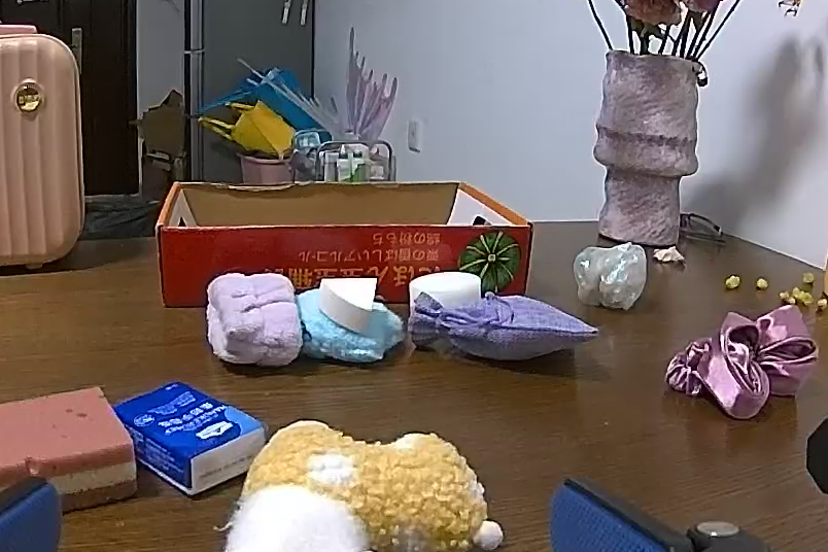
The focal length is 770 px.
Operator: Scanning the photo from left to right, which object comes up first: the pink sponge or the plush toy?
Robot: the pink sponge
Operator: If a grayscale depth render shows close things white and distant things black, which would be blacker, the plush toy or the lavender drawstring pouch?
Robot: the lavender drawstring pouch
